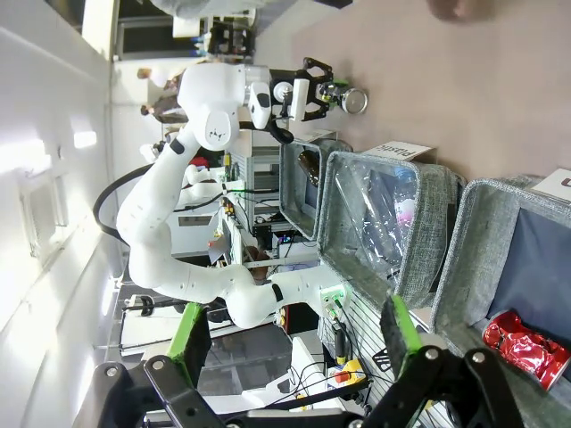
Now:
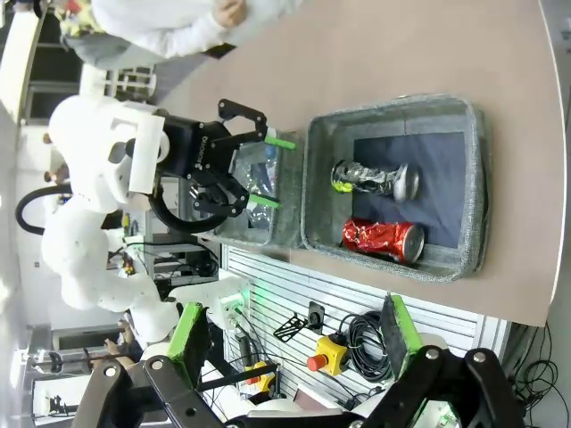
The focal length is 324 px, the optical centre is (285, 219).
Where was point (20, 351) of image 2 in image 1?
[114, 279]
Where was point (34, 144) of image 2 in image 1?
[129, 78]
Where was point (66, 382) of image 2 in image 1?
[157, 312]
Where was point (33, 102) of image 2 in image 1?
[124, 37]
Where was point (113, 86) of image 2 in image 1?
[209, 18]
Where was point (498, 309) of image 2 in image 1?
out of view
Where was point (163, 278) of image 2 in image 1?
[263, 223]
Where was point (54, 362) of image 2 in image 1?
[145, 306]
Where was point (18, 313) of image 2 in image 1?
[114, 242]
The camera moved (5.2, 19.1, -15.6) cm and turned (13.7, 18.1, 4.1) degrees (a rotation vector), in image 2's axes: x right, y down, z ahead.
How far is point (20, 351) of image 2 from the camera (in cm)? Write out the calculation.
Match in image 1: (114, 279)
Lens distortion: too large to triangulate
Estimated depth ≈ 344.5 cm
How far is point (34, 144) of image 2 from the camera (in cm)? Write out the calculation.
Match in image 1: (129, 78)
Lens distortion: too large to triangulate
Estimated depth ≈ 445.7 cm
